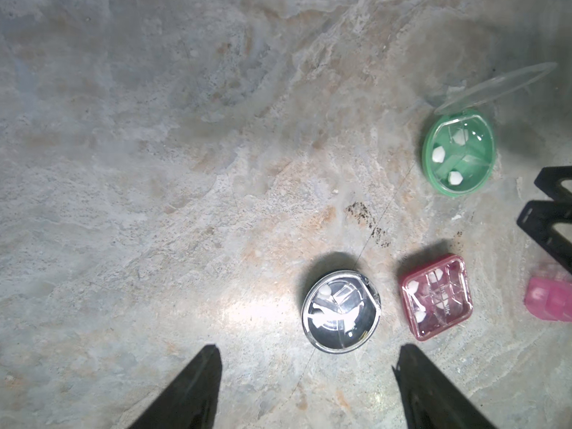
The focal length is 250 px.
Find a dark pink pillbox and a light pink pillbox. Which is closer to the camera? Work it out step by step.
Dark pink pillbox: pixel (437, 298), depth ≈ 24.3 cm
Light pink pillbox: pixel (559, 303), depth ≈ 27.1 cm
Depths: 24.3 < 27.1
Answer: dark pink pillbox
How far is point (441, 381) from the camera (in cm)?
7.2
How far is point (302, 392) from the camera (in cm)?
24.9
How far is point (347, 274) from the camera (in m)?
0.226
